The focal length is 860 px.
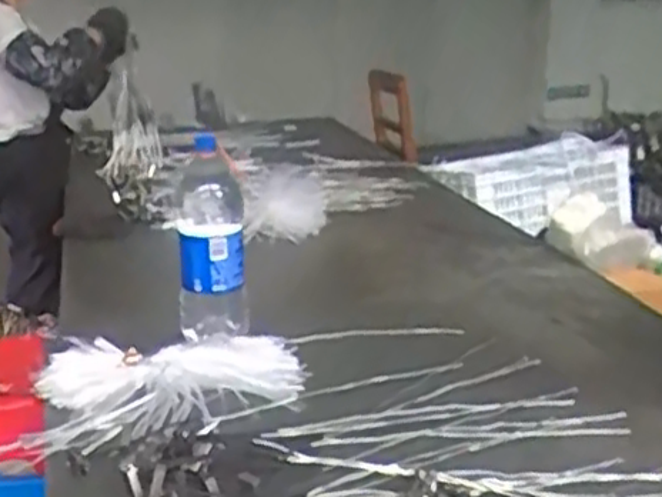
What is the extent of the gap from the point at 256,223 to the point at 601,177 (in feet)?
3.566

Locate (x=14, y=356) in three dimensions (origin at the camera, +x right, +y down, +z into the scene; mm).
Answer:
(-578, 197, 1564)

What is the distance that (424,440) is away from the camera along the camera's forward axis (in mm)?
1099

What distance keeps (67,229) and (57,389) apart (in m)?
0.843

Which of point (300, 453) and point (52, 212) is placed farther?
point (52, 212)

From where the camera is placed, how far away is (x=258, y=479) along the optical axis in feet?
3.180

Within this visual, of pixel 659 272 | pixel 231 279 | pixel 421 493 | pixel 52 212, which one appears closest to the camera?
pixel 421 493

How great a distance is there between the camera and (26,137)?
7.592 ft

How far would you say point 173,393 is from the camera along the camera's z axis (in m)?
1.175

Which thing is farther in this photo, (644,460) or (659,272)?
(659,272)

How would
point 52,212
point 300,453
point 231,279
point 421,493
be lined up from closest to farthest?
point 421,493
point 300,453
point 231,279
point 52,212

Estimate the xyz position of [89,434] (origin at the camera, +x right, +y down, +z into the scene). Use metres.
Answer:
(-0.315, 0.243, 1.117)

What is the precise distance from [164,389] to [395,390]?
0.323 meters

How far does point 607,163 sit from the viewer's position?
2434 mm

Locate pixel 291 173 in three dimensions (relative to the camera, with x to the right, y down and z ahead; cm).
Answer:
(-9.7, -18.5, 212.7)

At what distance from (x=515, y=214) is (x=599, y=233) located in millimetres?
1015

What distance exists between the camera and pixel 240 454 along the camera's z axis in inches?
40.71

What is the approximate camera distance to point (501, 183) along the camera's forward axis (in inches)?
97.81

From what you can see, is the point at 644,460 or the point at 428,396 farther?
the point at 428,396

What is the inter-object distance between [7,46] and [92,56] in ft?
0.684

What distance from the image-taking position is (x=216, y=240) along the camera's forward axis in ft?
4.190

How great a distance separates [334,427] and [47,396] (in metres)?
0.403

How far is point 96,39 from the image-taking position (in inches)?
89.21
